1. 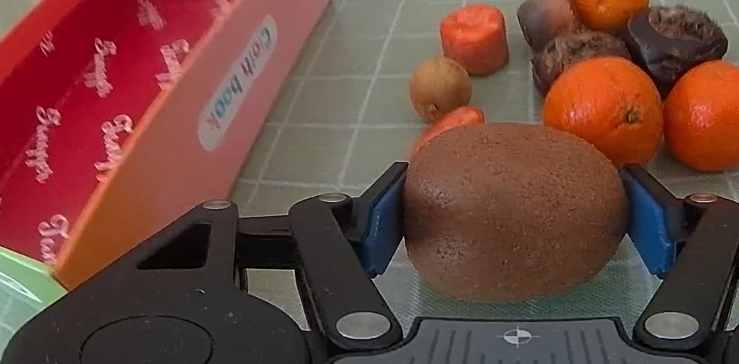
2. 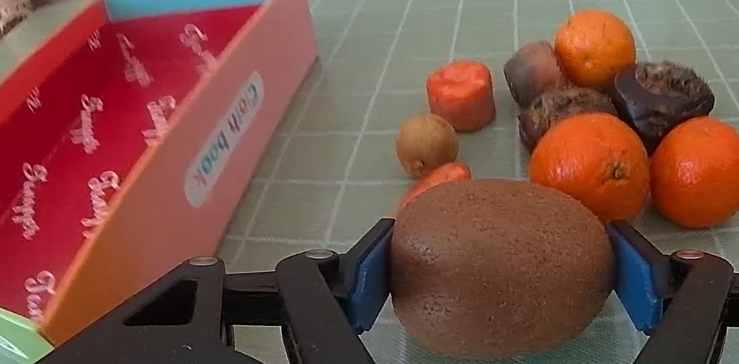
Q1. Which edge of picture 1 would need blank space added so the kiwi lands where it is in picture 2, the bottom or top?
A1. top

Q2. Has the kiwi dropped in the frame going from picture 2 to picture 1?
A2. no

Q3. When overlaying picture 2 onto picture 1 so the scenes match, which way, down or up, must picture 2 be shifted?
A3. up

